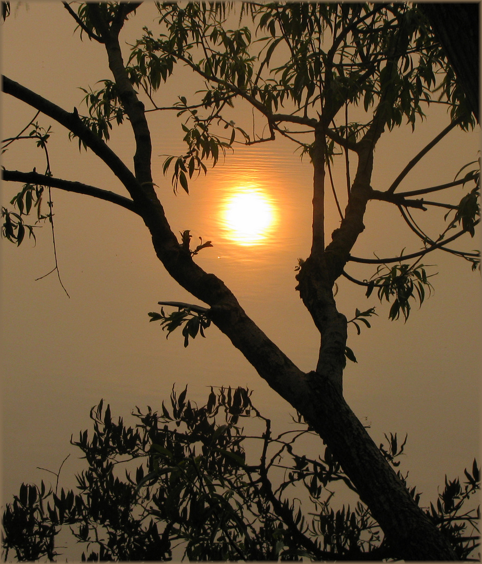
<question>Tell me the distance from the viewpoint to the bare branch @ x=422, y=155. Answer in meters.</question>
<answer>3.61</answer>
